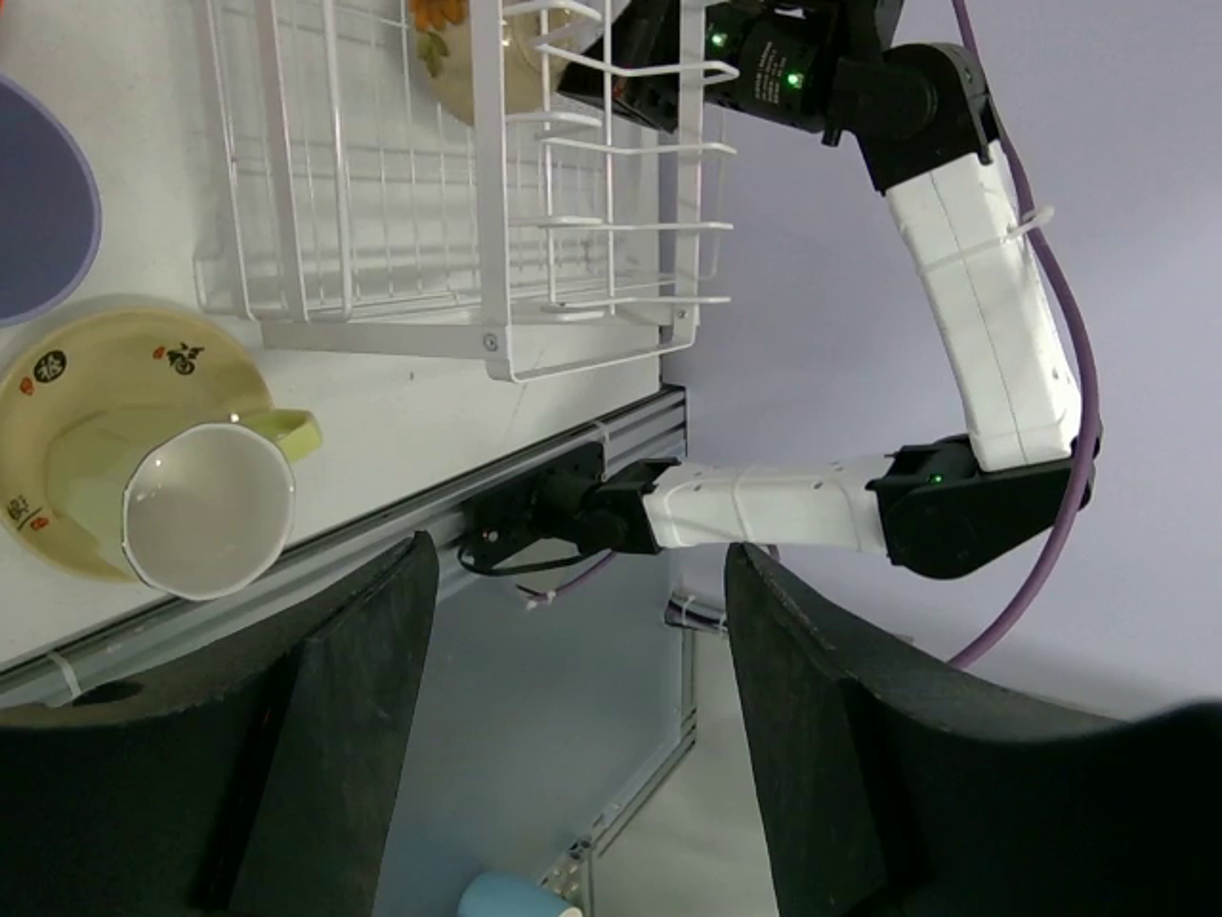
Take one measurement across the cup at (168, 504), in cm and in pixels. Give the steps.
Real size ~ 13.0 cm
Edge pixels: (49, 503), (292, 506)
Apparent size = sqrt((292 - 49)**2 + (506 - 503)**2) = 243 px
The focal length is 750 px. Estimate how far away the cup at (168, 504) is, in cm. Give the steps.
Depth = focal length * real size / apparent size = 750 * 13.0 / 243 = 40.1 cm
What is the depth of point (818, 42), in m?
0.408
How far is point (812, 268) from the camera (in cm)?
80.6
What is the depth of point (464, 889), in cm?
74.1
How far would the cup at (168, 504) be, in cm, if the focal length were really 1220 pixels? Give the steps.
Depth = focal length * real size / apparent size = 1220 * 13.0 / 243 = 65.3 cm
